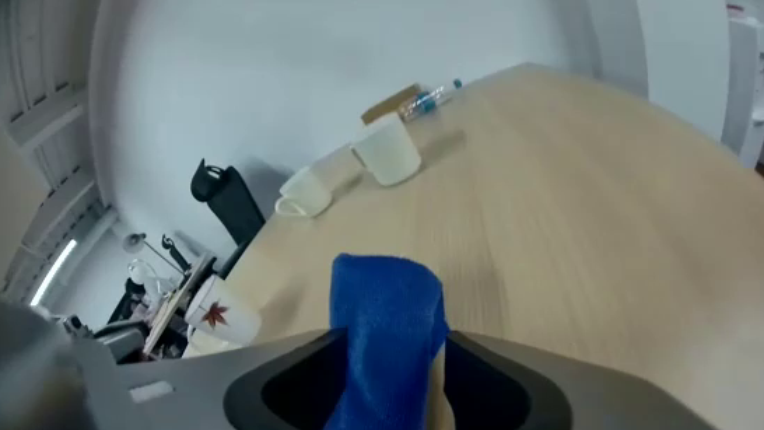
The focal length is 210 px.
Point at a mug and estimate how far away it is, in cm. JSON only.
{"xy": [304, 193], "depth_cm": 40.6}
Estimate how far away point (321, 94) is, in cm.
74.5
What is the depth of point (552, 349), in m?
0.099
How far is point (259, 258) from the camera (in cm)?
46.3
